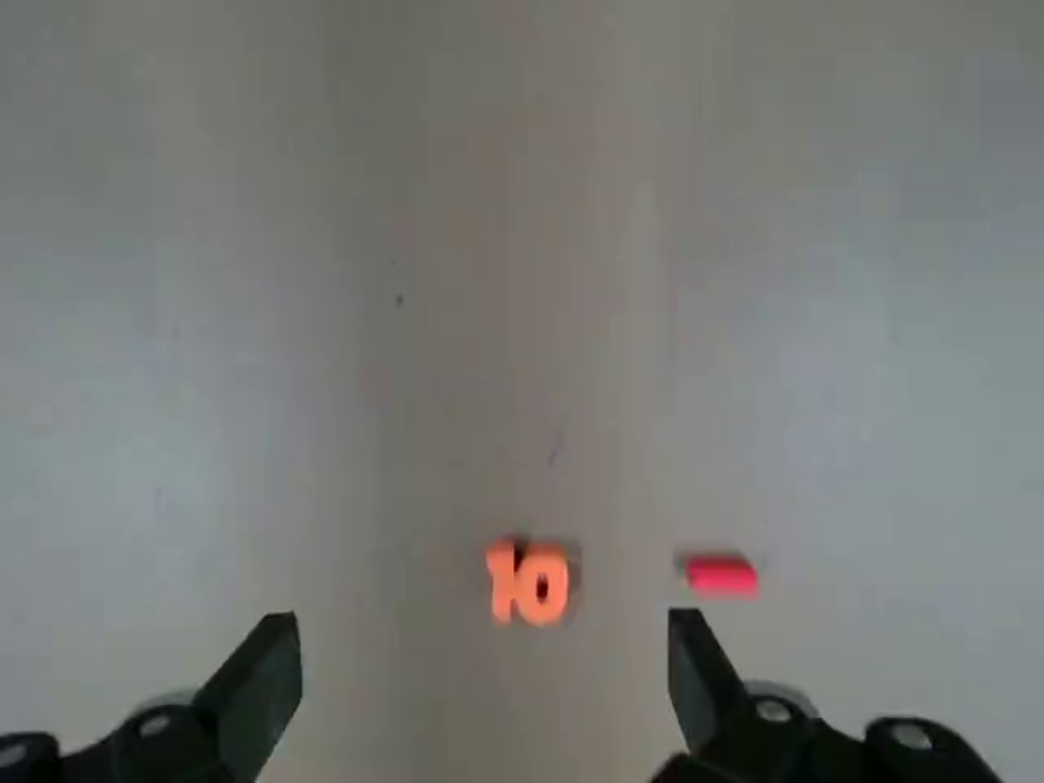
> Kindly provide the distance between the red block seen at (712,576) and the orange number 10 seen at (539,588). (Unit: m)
0.084 meters.
